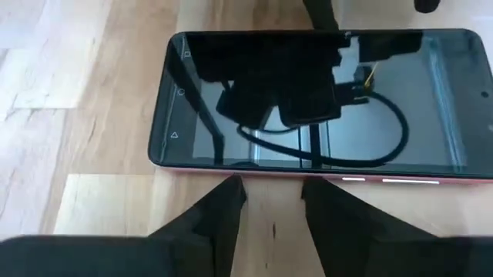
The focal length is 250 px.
tool-frame move to the pink case at column 316, row 100: 19 millimeters right; 33 millimeters up; 12 millimeters forward
